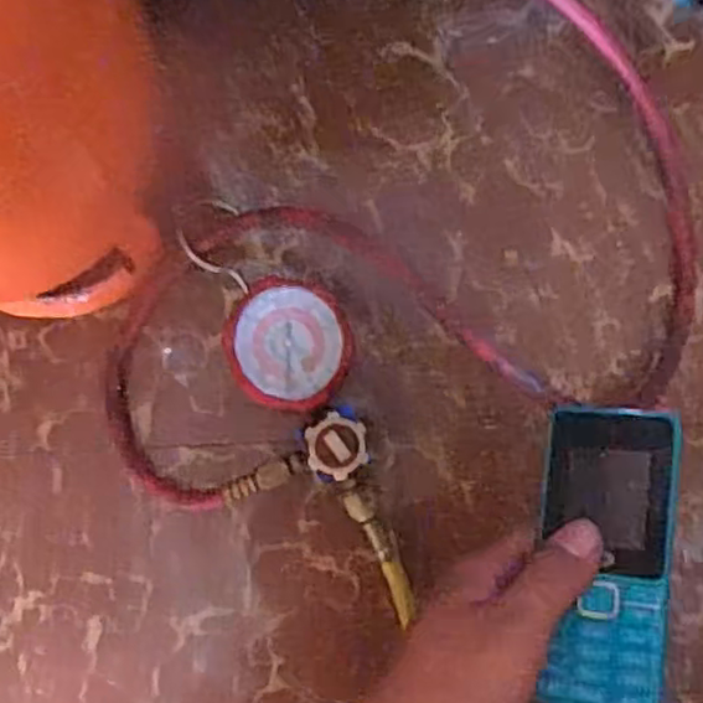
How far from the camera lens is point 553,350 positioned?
526 mm

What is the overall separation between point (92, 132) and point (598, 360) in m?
0.325

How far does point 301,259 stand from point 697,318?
9.58 inches

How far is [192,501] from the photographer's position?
50.9 centimetres

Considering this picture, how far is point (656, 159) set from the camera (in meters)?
0.533

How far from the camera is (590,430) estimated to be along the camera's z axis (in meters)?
0.471

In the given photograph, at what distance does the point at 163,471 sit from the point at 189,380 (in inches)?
2.31

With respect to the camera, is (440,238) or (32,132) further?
(440,238)

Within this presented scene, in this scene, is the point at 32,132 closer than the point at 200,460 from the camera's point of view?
Yes

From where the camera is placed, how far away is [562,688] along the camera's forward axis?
13.53 inches

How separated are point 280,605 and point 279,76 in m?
0.329

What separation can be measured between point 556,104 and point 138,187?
0.264 metres

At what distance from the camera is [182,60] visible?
20.94 inches

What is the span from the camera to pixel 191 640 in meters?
0.497

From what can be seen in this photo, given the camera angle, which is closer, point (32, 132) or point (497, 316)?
point (32, 132)

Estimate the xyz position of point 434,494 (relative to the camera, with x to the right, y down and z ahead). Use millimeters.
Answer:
(50, 87, 510)

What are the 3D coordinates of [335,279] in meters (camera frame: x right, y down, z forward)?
(-0.011, -0.043, 0.530)

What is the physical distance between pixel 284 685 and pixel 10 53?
379 millimetres

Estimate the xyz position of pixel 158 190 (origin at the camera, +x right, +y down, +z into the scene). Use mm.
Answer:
(-116, -95, 509)

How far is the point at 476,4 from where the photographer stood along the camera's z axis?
21.71 inches

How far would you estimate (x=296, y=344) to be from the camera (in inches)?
19.12
